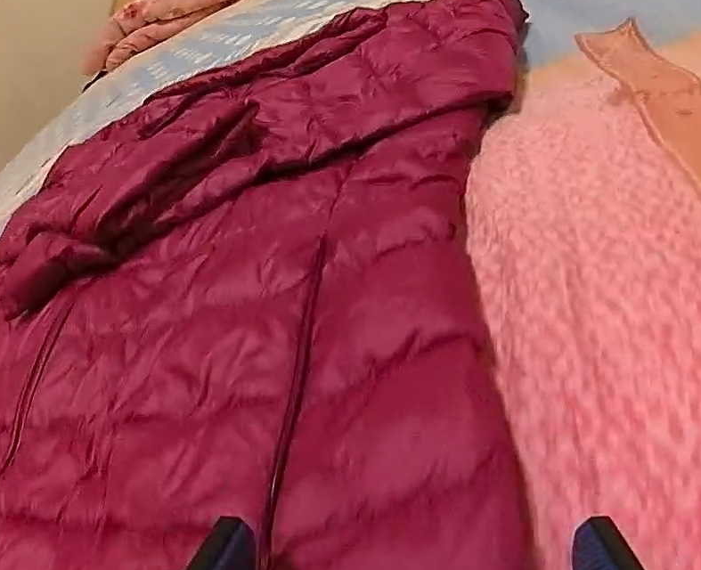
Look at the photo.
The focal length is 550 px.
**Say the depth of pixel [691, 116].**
8.3 in

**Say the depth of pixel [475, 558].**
4.2 in

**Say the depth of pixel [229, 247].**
9.7 in

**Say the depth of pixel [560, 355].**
5.6 in

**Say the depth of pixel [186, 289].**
9.3 in

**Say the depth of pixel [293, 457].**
5.8 in

